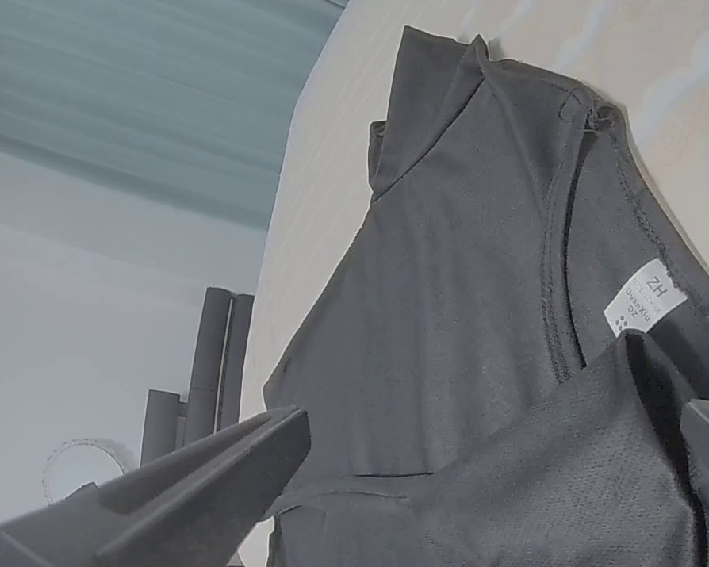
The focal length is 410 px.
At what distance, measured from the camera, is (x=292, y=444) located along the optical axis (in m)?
0.100

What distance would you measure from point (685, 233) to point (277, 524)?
574mm

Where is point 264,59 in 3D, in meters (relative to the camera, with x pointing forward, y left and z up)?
(1.678, 0.441, 0.947)

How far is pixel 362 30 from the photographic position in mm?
727

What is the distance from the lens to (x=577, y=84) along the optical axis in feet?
0.539

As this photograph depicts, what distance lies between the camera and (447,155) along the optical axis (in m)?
0.273

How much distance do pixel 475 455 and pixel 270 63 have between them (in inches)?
73.90

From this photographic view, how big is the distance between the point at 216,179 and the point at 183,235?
42.1 cm

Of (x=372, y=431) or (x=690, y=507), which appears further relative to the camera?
(x=372, y=431)

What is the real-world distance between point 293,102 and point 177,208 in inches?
47.47

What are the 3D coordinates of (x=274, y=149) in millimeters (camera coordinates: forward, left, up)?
(2193, 455, 697)

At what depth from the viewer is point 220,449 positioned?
84mm

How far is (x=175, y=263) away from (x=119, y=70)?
113.6 centimetres

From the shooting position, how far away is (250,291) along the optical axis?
8.677 ft

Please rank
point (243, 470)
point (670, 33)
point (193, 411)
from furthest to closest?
point (193, 411) → point (670, 33) → point (243, 470)

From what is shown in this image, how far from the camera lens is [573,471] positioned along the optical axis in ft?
0.435

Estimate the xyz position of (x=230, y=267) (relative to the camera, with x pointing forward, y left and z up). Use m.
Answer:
(2.641, 0.775, 0.084)

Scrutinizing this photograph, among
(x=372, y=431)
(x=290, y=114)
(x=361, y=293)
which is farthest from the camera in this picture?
(x=290, y=114)

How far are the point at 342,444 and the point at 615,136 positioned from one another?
0.326 meters

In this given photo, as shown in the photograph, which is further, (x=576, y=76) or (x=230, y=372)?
(x=230, y=372)

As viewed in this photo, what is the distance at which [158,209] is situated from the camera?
100.66 inches

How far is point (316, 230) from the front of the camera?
61.9cm

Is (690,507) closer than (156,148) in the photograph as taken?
Yes
